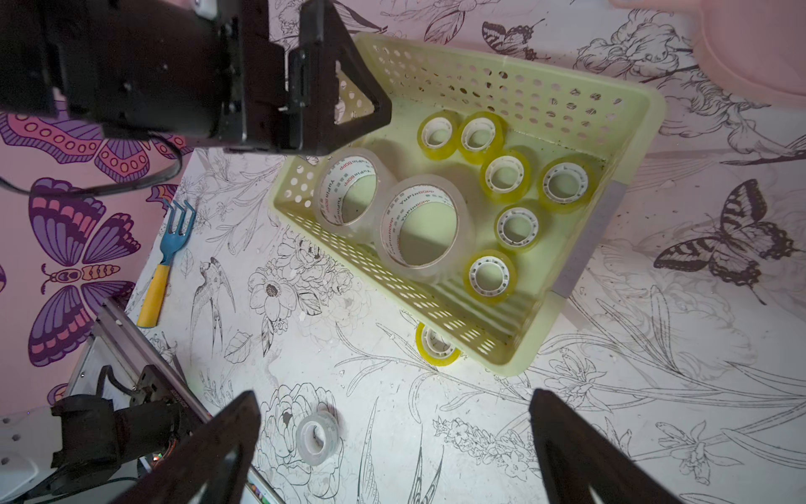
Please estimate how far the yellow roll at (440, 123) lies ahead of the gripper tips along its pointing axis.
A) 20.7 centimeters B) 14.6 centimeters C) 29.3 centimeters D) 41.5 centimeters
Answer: C
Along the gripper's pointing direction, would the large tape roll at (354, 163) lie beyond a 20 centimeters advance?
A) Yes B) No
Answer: A
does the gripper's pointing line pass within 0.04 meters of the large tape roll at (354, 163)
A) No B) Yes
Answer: A
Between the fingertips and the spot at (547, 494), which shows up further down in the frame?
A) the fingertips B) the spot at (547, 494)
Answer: B
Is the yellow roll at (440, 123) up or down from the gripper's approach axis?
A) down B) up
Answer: B
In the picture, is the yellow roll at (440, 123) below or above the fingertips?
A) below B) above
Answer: B
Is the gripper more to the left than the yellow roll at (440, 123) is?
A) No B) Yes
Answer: B
